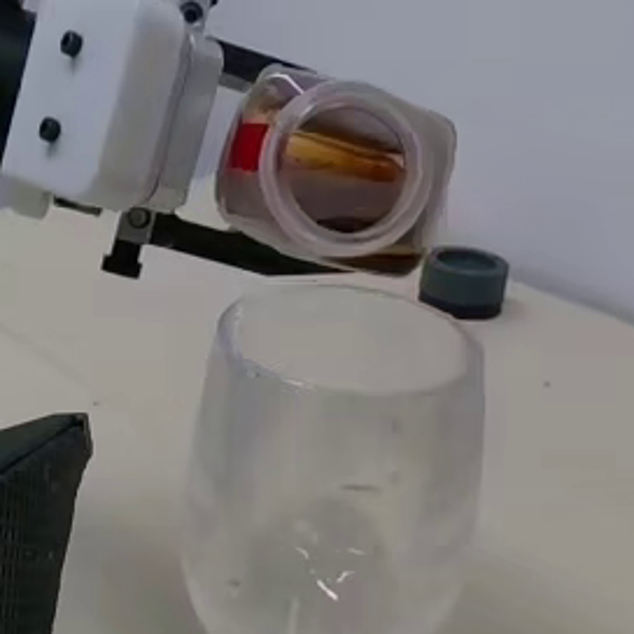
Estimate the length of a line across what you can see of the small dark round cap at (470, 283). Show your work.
True size: about 6.1 cm
Opposite edges: (420, 283), (506, 283)
Size in the image = 506 - 420 = 86 px
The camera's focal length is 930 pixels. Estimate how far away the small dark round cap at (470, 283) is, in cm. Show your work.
Distance = focal length * true size / size in the image = 930 * 6.1 / 86 = 66.0 cm
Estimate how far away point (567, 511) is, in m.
0.446
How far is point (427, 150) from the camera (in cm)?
21.1
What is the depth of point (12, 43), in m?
0.242
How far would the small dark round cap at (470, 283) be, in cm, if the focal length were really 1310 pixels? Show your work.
Distance = focal length * true size / size in the image = 1310 * 6.1 / 86 = 92.9 cm
